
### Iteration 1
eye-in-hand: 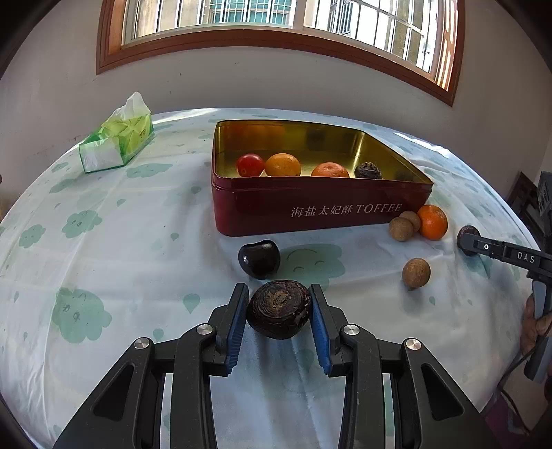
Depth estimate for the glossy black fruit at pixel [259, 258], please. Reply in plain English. The glossy black fruit at pixel [259, 258] has a depth from the camera of 13.3 centimeters.
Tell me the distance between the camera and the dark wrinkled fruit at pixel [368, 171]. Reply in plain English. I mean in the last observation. From the look of it, the dark wrinkled fruit at pixel [368, 171] is 24.6 centimeters from the camera.

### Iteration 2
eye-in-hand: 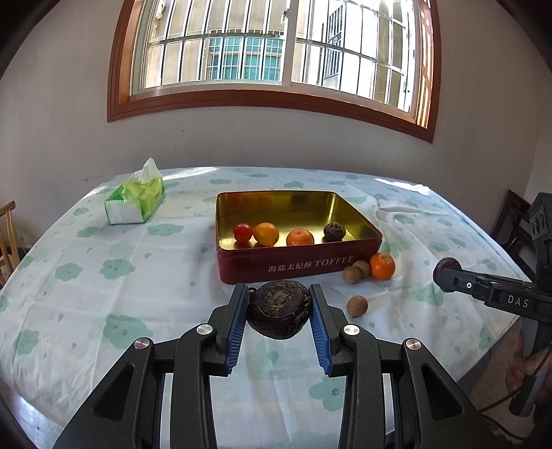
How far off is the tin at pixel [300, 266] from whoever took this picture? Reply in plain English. The camera sees the tin at pixel [300, 266] at a depth of 26.4 centimeters.

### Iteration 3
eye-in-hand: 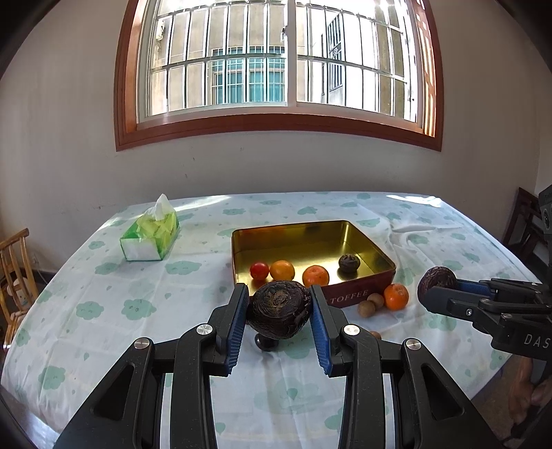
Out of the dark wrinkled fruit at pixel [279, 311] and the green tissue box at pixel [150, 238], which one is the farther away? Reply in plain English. Given the dark wrinkled fruit at pixel [279, 311] and the green tissue box at pixel [150, 238], the farther one from the lens is the green tissue box.

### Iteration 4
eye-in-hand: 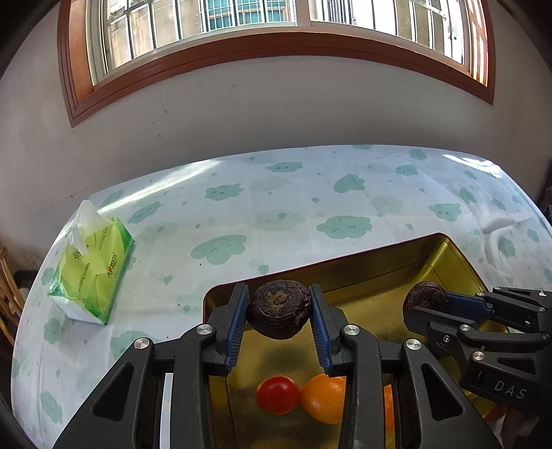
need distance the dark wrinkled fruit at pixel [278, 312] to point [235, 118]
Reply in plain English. The straight-line distance between the dark wrinkled fruit at pixel [278, 312] and point [235, 118] is 51.8 centimeters.

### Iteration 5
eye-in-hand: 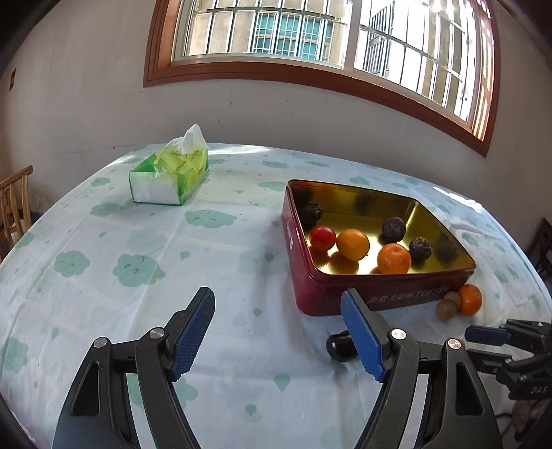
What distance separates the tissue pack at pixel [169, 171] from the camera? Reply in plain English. Seen from the camera, the tissue pack at pixel [169, 171] lies at a depth of 26.3 centimeters.
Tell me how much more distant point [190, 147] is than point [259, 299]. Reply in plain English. From the camera, point [190, 147] is more distant than point [259, 299] by 11.1 centimeters.
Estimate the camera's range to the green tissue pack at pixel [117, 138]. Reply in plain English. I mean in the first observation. The green tissue pack at pixel [117, 138] appears at a camera distance of 22.3 centimeters.
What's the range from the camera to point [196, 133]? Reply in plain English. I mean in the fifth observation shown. Measured from the camera, point [196, 133] is 30.6 centimeters away.
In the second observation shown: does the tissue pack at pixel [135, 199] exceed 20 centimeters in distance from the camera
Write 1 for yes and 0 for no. 1
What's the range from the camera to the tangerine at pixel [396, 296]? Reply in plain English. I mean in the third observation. Along the camera's viewing axis, the tangerine at pixel [396, 296] is 25.8 centimeters out.
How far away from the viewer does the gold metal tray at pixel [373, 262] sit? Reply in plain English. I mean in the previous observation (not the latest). The camera sees the gold metal tray at pixel [373, 262] at a depth of 17.5 centimeters.
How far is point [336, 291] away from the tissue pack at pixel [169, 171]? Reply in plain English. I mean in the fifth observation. The estimated distance from the tissue pack at pixel [169, 171] to point [336, 291] is 26.0 centimeters.
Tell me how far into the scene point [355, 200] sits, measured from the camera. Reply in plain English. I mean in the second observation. The distance between the lens and point [355, 200] is 53.3 centimeters.
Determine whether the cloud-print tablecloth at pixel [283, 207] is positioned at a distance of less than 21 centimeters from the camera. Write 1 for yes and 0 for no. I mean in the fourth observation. 0
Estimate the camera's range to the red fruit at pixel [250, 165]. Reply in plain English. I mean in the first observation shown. From the look of it, the red fruit at pixel [250, 165] is 21.8 centimeters from the camera.
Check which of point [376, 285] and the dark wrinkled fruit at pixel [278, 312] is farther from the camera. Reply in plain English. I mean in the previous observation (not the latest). Comparing point [376, 285] with the dark wrinkled fruit at pixel [278, 312], the object at greater depth is point [376, 285].
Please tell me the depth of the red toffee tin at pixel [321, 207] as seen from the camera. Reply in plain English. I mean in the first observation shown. The red toffee tin at pixel [321, 207] has a depth from the camera of 16.9 centimeters.
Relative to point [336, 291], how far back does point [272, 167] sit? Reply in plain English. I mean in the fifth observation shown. Compared with point [336, 291], point [272, 167] is farther from the lens by 30.6 centimeters.
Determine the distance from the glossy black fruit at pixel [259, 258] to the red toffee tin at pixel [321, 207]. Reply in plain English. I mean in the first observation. The actual distance between the glossy black fruit at pixel [259, 258] and the red toffee tin at pixel [321, 207] is close to 6.9 centimeters.
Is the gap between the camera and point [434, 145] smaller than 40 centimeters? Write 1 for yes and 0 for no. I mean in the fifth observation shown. 0
